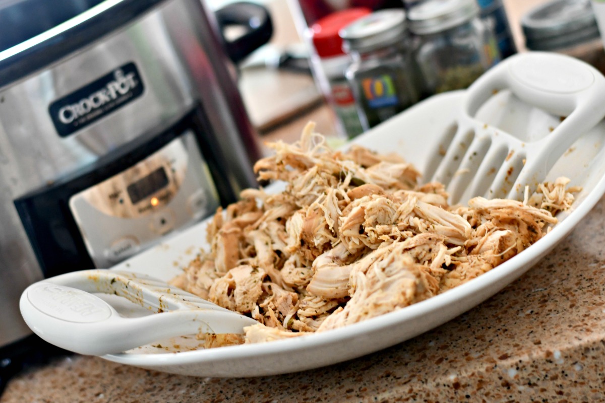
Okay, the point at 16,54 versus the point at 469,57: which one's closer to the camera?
That would be the point at 16,54.
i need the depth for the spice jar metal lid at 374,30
It's about 28.0in away.
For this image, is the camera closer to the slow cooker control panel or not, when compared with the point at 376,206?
no
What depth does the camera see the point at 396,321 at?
Approximately 18.9in.
